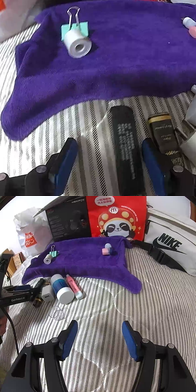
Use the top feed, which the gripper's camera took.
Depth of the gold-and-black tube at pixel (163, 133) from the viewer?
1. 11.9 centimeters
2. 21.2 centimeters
1
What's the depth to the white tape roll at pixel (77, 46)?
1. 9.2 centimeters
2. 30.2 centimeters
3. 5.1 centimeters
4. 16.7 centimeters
4
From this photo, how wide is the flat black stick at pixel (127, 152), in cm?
2.1 centimeters
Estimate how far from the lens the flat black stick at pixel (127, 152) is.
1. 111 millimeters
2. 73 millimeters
1
